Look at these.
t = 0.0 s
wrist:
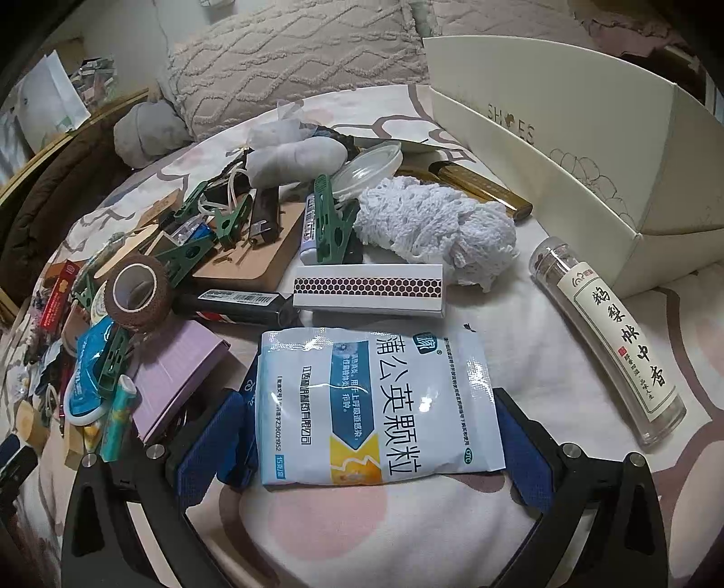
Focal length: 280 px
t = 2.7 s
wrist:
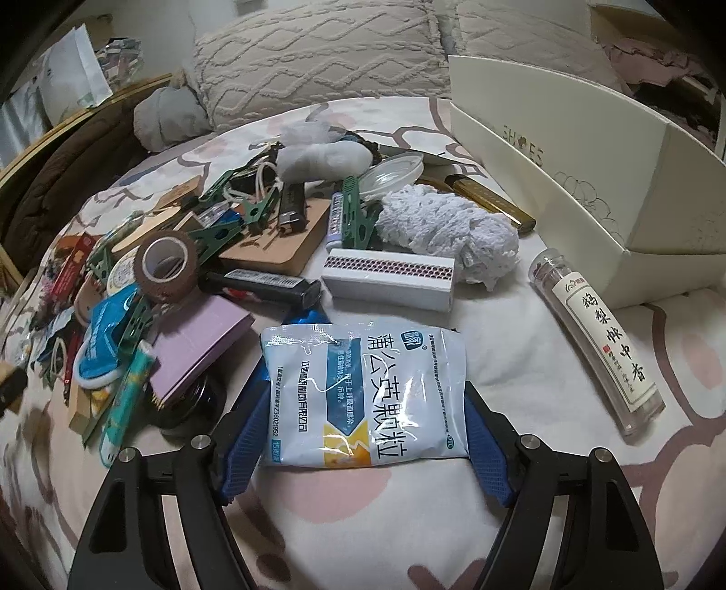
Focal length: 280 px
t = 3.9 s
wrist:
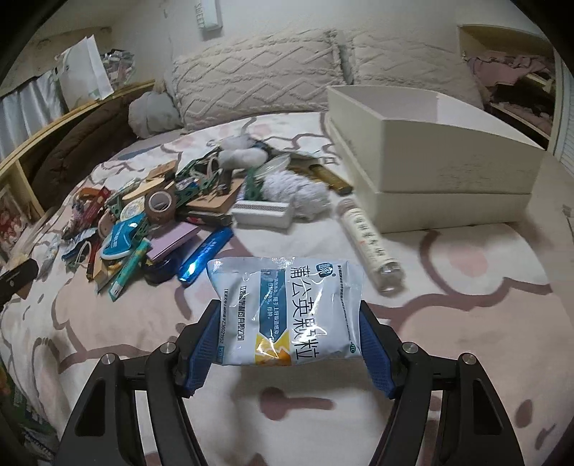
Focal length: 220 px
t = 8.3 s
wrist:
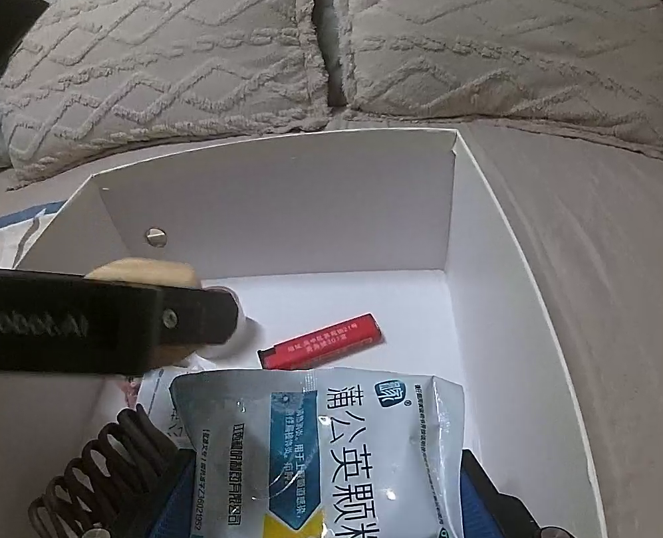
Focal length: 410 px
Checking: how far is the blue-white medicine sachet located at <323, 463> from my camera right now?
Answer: 0.099 m
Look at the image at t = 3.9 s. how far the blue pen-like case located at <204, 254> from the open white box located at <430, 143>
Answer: 0.234 m
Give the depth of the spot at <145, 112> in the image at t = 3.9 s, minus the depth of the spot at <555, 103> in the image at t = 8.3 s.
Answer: 0.122 m
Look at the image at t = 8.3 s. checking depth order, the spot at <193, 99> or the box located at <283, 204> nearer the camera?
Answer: the box located at <283, 204>
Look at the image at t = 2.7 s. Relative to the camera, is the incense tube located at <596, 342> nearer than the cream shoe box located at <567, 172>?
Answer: yep
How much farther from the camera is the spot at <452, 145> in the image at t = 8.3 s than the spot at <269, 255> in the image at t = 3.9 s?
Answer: 0.040 m
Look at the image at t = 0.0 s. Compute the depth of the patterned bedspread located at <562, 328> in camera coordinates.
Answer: 0.101 m
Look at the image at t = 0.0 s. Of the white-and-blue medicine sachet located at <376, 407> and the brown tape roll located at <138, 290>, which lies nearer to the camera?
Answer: the white-and-blue medicine sachet
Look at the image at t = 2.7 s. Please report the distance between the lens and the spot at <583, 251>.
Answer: 0.119 m
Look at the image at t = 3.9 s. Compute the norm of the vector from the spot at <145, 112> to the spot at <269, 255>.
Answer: 0.971 m
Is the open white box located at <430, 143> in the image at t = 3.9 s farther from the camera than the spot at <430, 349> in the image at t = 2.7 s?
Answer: yep
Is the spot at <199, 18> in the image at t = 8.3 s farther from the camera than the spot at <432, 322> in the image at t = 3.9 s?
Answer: yep
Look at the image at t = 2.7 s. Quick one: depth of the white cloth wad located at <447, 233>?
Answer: 0.124 m
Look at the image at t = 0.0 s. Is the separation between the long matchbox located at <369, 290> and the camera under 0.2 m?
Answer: yep
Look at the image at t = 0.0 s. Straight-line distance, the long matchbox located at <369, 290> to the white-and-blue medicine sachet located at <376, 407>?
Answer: 0.045 m
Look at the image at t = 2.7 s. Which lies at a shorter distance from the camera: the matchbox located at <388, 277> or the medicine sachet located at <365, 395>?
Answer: the medicine sachet
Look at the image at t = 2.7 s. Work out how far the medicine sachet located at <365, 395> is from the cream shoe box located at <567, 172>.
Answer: 0.163 m
